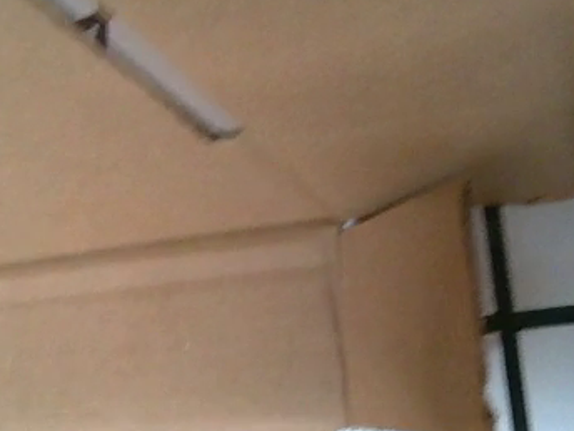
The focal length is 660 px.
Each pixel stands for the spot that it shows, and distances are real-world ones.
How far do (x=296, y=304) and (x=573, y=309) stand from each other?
0.06 metres

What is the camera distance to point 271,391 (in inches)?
6.09

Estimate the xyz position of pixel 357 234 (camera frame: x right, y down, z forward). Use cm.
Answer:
(1.6, 0.5, 15.0)

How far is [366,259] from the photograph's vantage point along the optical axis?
0.15 m

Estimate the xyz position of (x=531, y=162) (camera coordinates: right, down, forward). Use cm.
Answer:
(4.6, -1.0, 12.3)

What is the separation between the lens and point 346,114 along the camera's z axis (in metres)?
0.11

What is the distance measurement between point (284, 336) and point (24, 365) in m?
0.08

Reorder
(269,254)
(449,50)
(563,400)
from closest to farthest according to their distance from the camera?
(449,50), (563,400), (269,254)

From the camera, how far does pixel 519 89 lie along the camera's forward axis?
9.9cm

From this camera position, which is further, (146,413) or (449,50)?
(146,413)

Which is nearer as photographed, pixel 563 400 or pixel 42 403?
pixel 563 400

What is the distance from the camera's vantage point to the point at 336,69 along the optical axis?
9.6cm

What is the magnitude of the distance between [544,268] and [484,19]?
2.67 inches

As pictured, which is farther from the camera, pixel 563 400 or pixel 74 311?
pixel 74 311

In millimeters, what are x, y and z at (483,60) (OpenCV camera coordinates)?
(27, -21, 93)

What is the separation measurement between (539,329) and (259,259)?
6.7 centimetres

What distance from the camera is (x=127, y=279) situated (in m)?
0.18

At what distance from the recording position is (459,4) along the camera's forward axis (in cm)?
8.2

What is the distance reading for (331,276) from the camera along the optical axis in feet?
0.51

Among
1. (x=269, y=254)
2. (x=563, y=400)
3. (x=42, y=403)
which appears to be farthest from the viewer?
(x=42, y=403)

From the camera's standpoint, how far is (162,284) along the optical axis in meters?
0.17

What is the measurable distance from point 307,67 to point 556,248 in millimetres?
71
